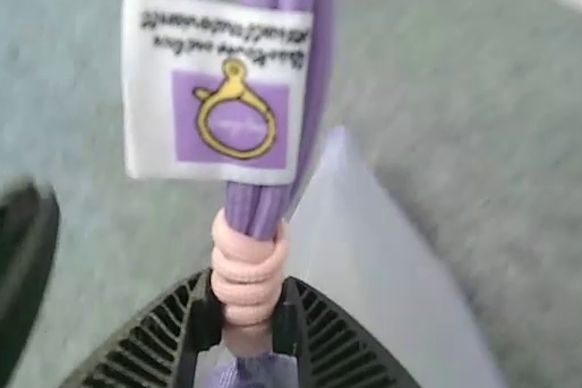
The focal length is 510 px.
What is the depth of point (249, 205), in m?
0.095
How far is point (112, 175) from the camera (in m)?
0.404
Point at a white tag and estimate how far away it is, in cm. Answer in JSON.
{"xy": [213, 70], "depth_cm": 8.1}
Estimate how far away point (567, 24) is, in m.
0.426
